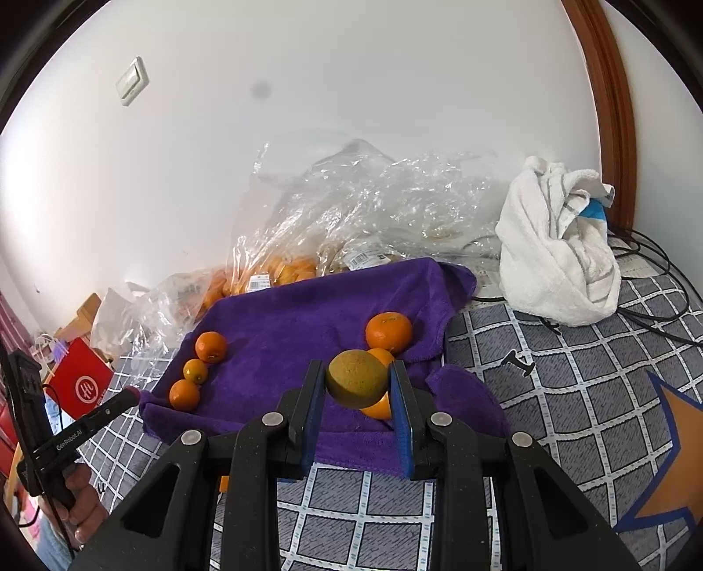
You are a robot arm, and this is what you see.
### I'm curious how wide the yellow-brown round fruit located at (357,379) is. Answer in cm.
2.6cm

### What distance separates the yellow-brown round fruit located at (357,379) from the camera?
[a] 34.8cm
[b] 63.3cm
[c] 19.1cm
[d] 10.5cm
[d]

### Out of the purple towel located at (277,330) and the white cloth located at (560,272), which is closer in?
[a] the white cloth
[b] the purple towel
[a]

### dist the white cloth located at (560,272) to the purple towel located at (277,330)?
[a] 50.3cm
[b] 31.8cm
[b]

